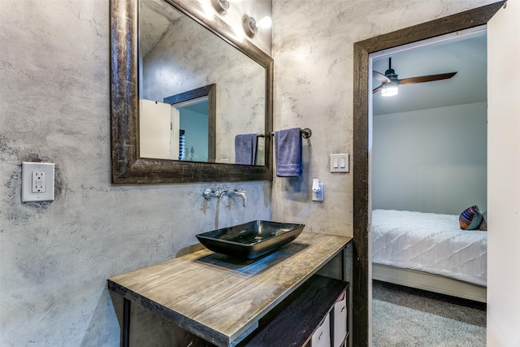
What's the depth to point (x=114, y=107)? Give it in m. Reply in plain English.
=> 1.16m from the camera.
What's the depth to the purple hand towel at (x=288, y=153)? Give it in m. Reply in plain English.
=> 1.79m from the camera.
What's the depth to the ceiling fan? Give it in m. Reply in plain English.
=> 2.69m from the camera.
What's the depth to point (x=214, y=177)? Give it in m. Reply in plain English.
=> 1.55m from the camera.
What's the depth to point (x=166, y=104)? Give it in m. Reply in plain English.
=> 1.35m from the camera.
